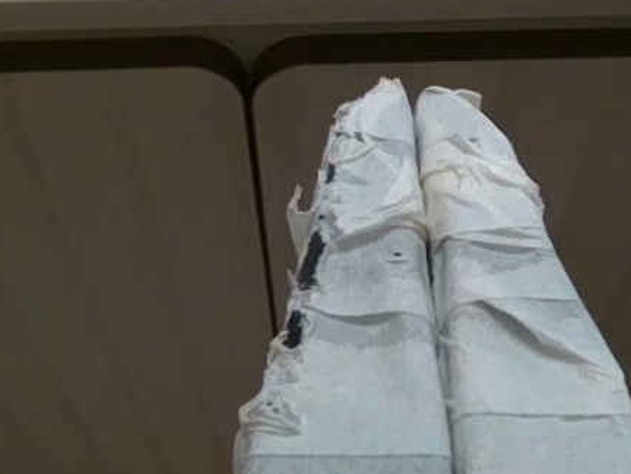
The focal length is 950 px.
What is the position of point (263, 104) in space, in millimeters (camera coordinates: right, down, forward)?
(-20, -52, 369)

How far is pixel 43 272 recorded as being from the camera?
478 mm

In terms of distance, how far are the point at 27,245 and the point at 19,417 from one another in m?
0.231

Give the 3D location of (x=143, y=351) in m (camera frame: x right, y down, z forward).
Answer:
(-0.100, 0.066, 0.559)

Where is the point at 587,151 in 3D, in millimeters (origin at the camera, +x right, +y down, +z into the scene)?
(117, -37, 402)

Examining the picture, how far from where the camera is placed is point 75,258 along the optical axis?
465 millimetres

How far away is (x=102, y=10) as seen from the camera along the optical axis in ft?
1.081

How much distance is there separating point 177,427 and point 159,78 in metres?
0.371

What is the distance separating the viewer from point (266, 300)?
0.509 meters

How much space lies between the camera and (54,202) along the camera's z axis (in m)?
0.424

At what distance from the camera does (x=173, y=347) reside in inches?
21.89

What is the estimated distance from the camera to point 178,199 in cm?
42.4

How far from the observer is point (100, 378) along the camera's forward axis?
0.591 m

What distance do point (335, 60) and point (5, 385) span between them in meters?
0.353

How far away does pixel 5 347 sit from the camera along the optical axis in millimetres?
550

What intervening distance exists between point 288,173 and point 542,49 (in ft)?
0.396
